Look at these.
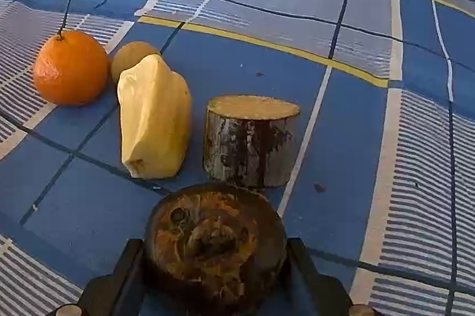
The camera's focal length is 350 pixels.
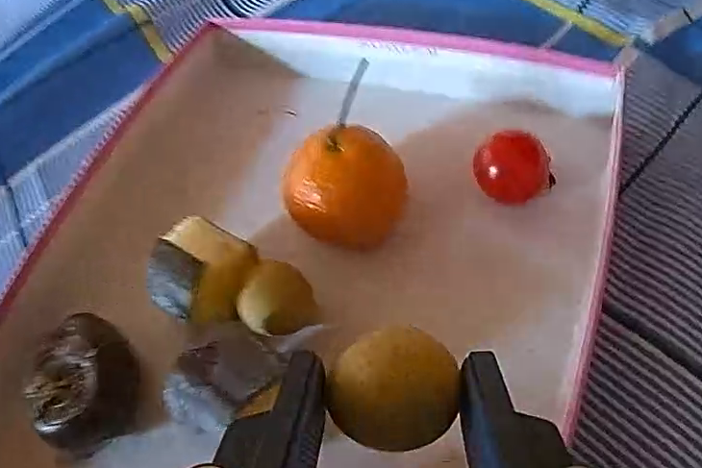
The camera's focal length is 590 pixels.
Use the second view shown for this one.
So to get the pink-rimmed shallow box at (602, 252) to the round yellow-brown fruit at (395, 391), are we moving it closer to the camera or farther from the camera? closer
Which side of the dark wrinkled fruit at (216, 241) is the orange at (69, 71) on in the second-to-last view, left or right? left
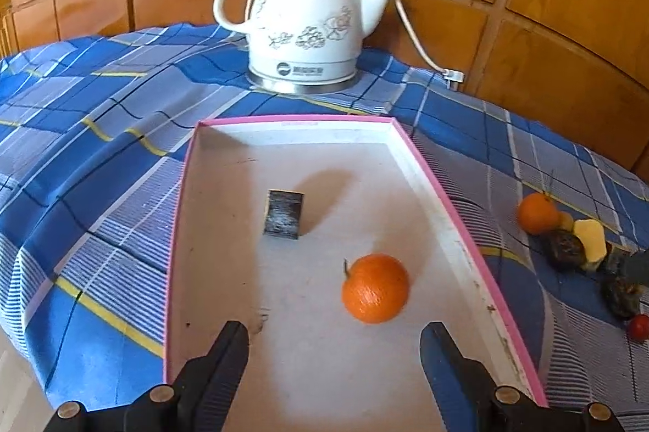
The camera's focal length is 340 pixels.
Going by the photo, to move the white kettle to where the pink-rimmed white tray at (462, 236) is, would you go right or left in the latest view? right
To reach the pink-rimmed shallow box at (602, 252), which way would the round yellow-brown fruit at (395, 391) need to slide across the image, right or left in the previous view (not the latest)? right
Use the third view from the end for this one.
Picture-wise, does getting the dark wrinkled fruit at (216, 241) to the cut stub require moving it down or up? up
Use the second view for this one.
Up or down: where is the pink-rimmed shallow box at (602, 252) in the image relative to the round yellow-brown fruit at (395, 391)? up
